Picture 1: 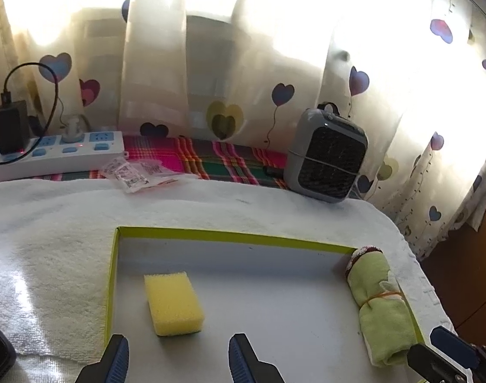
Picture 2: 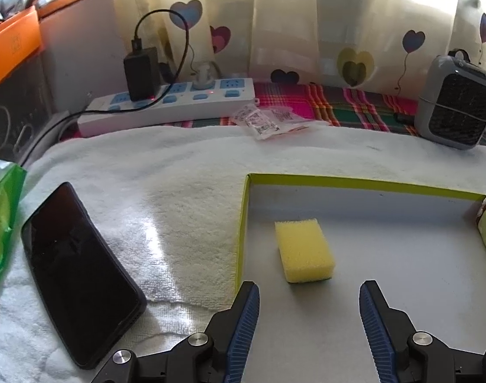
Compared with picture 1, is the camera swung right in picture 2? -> no
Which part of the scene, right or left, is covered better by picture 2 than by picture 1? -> left
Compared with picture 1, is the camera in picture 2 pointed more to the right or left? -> left
